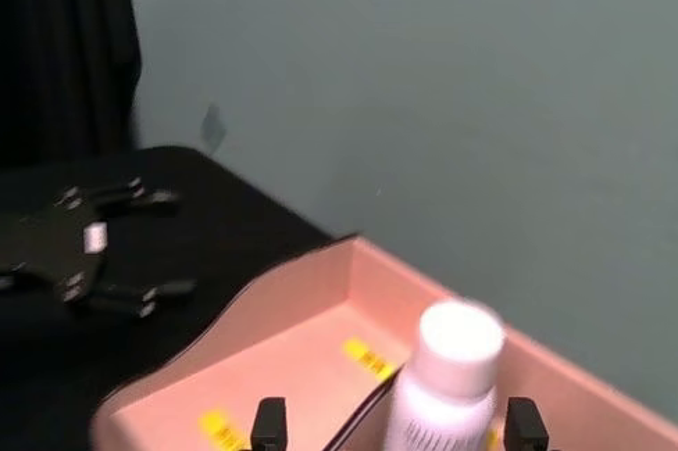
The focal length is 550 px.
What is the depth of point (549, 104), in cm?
42.9
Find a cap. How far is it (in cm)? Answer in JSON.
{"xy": [453, 361], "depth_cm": 20.7}
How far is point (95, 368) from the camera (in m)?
0.427
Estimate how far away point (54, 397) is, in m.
0.398
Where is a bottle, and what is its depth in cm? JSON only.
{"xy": [445, 389], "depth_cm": 21.4}
